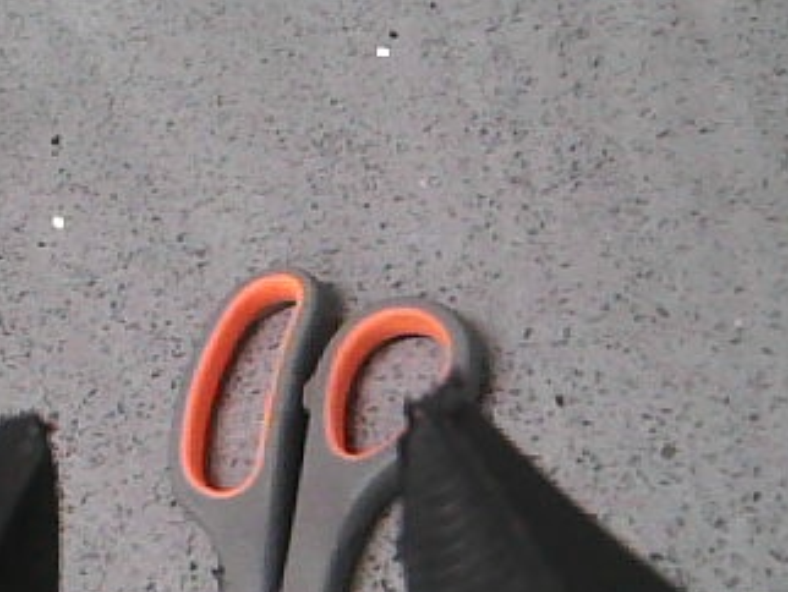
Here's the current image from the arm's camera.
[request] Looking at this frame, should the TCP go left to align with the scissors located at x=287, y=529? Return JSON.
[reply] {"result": false}
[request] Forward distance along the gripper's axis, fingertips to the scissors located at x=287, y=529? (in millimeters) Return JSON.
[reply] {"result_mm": 134}
